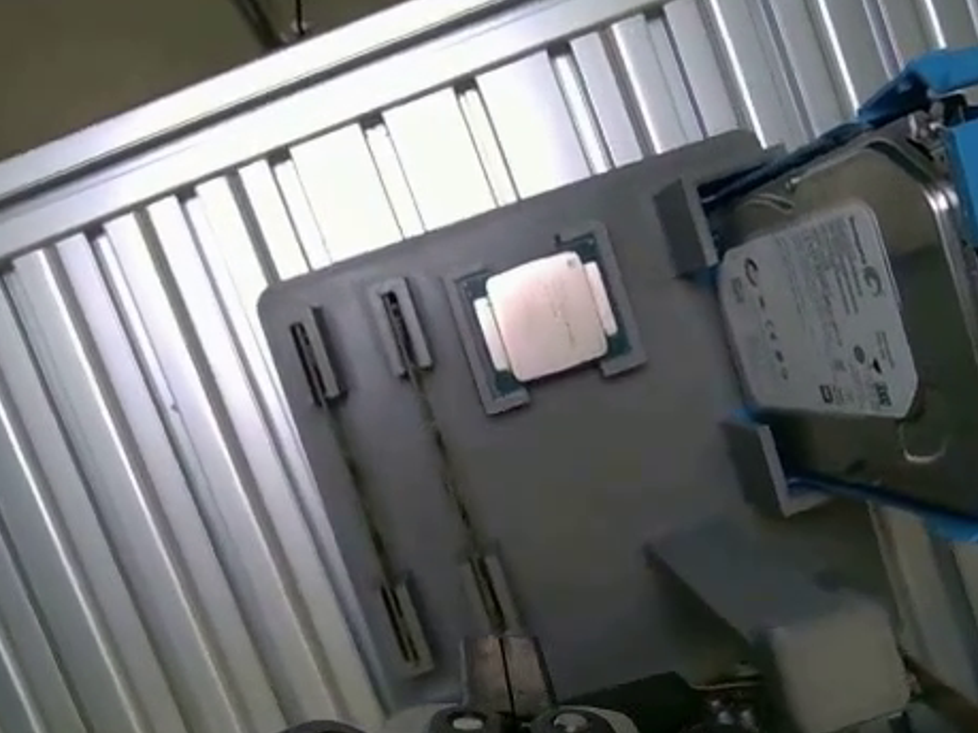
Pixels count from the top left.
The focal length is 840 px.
How far away from the viewer does the square silver processor located at (544, 312) sit? -> 31.6 cm
how wide would u say the square silver processor located at (544, 312) is -> 4.8 cm
what depth is the hard drive located at (898, 348) at -> 21.6 cm
